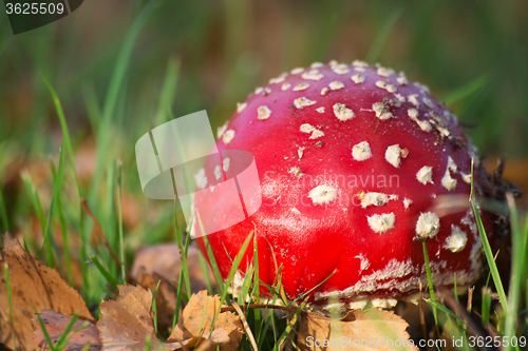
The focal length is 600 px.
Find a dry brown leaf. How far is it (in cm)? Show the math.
Position in the image: (355, 332)
Opposite edges: (299, 332), (406, 332)
Apparent size = 406 - 299 = 107 px
True size ≈ 2.4 cm
Depth = focal length × true size / apparent size = 600 × 2.4 / 107 = 13.5 cm
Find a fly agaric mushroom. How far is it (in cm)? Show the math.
Position in the image: (352, 188)
Opposite edges: (227, 124), (481, 253)
Apparent size = √((481 - 227)² + (253 - 124)²) = 285 px
True size ≈ 6.5 cm
Depth = focal length × true size / apparent size = 600 × 6.5 / 285 = 13.7 cm
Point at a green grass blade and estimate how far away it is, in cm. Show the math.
Position in the image: (76, 183)
Opposite edges: (42, 76), (85, 295)
Apparent size = √((85 - 42)² + (295 - 76)²) = 223 px
True size ≈ 6.2 cm
Depth = focal length × true size / apparent size = 600 × 6.2 / 223 = 16.7 cm
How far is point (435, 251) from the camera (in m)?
0.136
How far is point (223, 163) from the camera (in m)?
0.147
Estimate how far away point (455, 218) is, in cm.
13.7
